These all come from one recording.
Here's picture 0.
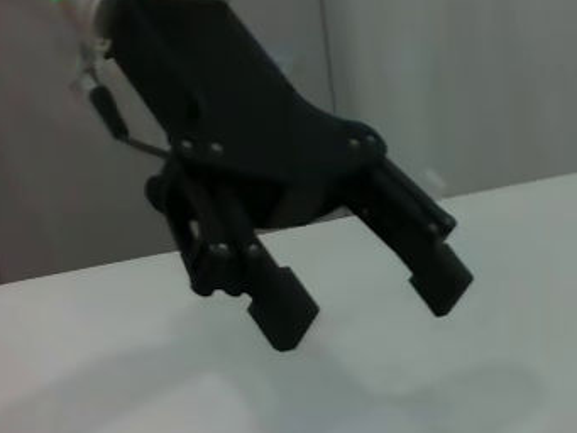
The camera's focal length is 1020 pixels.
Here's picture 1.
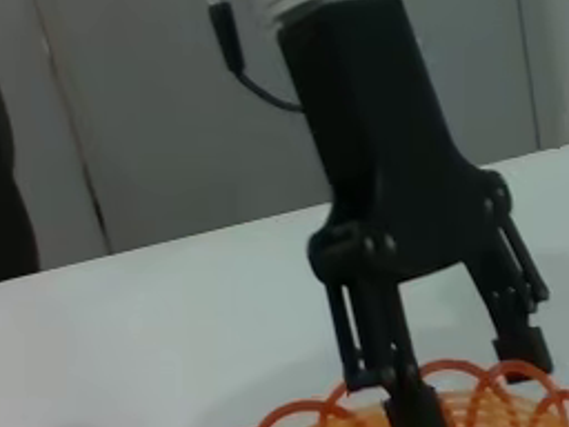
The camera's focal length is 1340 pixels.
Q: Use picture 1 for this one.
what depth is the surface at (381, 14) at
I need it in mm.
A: 436
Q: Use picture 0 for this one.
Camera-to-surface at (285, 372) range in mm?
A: 605
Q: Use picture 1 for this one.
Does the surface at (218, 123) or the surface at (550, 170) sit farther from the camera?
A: surface at (218, 123)
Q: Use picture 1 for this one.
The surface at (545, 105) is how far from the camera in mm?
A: 2135
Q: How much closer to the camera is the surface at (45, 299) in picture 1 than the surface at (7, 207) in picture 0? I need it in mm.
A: 1379
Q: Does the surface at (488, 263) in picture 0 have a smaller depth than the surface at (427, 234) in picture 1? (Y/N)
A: N.
